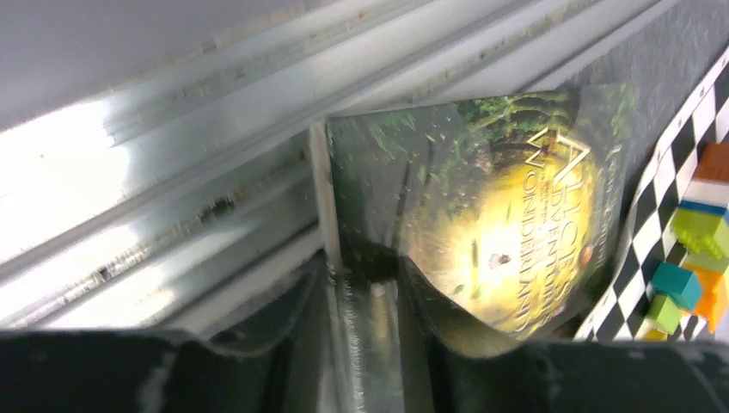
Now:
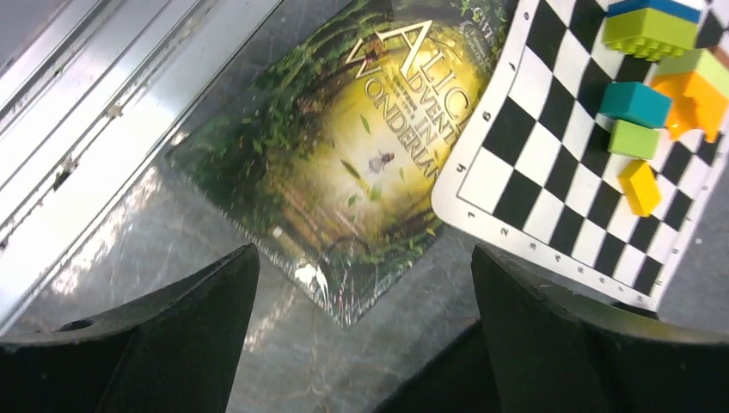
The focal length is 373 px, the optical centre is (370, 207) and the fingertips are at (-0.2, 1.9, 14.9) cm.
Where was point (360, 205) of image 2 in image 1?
[461, 298]
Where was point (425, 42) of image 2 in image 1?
[578, 166]
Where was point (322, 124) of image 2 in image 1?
[482, 189]
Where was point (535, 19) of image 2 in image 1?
[642, 191]
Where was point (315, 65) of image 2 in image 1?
[508, 126]
